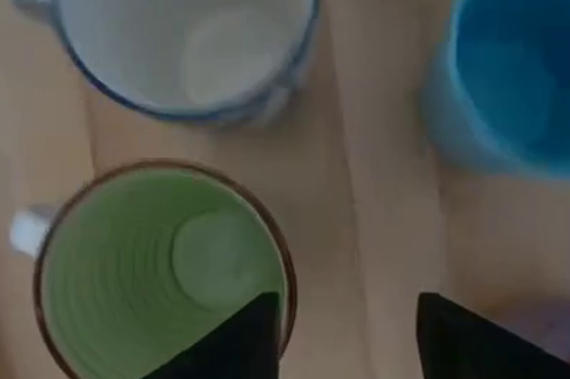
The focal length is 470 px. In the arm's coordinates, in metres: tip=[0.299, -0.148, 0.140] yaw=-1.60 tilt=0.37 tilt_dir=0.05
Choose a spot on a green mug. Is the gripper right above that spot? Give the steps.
Green mug: at (158, 252)
Spot straight below the gripper: (342, 276)
Error right in the image ~ -0.091 m
Error up in the image ~ 0.013 m
Image right, in the arm's axes = (cos(yaw), sin(yaw)) = (cos(-1.60), sin(-1.60)) = (-0.029, -1.000)
Image up, in the arm's axes = (-sin(yaw), cos(yaw)) = (1.000, -0.029)
Move = error right * image right + error up * image up = -0.091 * (-0.029, -1.000) + 0.013 * (1.000, -0.029) = (0.016, 0.091) m
Target = tip + move = (0.299, -0.148) + (0.016, 0.091) = (0.315, -0.057) m
Distance to move = sqrt(0.016**2 + 0.091**2) = 0.092 m
Lined up (within 0.02 m)? 0.092 >= 0.02, so no
